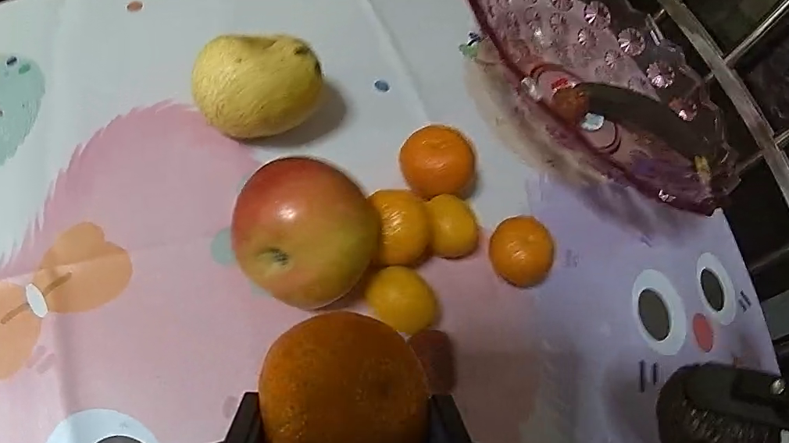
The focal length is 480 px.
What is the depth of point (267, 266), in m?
0.21
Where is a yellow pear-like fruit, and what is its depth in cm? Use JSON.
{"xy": [254, 87], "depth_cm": 23.0}
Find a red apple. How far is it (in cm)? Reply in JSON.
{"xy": [305, 232], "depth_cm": 20.3}
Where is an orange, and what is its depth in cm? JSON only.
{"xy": [344, 393], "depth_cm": 10.2}
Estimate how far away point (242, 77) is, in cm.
22.7
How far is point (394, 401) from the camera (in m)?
0.10
